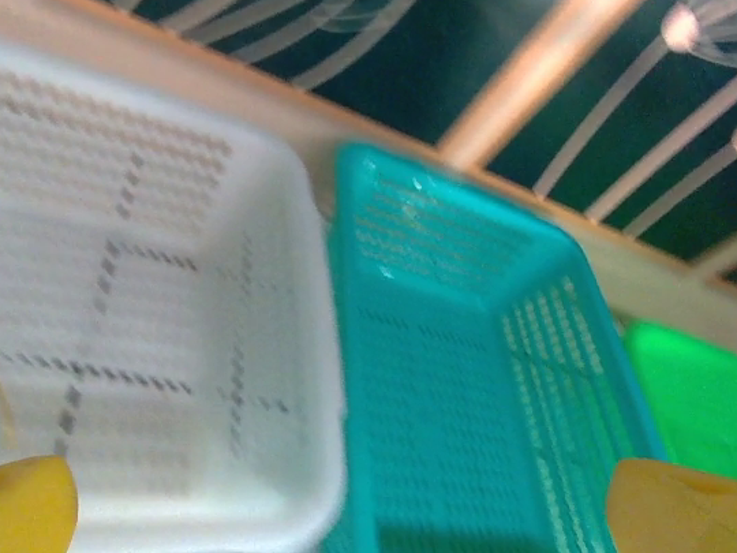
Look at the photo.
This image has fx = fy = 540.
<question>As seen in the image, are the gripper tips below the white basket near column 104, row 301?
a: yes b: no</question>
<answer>a</answer>
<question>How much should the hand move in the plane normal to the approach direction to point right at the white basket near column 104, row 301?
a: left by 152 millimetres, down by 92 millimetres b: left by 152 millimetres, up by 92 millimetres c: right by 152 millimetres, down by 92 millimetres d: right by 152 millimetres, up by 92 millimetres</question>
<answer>a</answer>
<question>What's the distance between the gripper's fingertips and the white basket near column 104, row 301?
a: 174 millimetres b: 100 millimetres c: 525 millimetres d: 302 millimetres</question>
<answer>d</answer>
